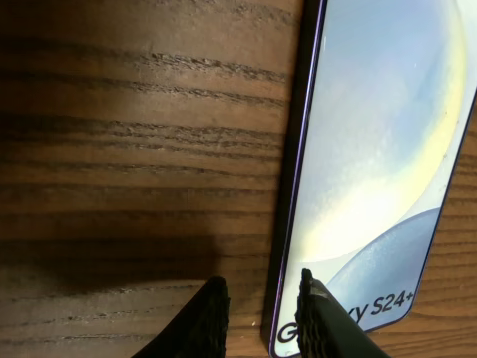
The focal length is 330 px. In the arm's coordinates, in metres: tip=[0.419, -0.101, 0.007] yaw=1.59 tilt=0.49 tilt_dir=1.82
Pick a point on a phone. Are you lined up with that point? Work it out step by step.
Phone: at (393, 52)
Going straight down, the gripper lands at: (245, 267)
Offset right in the image ≈ 0.044 m
Offset up in the image ≈ 0.067 m
Image right, in the arm's axes = (cos(yaw), sin(yaw)) = (cos(1.59), sin(1.59)) = (-0.019, 1.000)
Image up, in the arm's axes = (-sin(yaw), cos(yaw)) = (-1.000, -0.019)
Move = offset right * image right + offset up * image up = 0.044 * (-0.019, 1.000) + 0.067 * (-1.000, -0.019) = (-0.068, 0.043) m
Goal = tip + move = (0.419, -0.101) + (-0.068, 0.043) = (0.351, -0.058) m
Distance to move = sqrt((-0.068)^2 + 0.043^2) = 0.080 m
Lined up (within 0.02 m)? 0.080 >= 0.02, so no
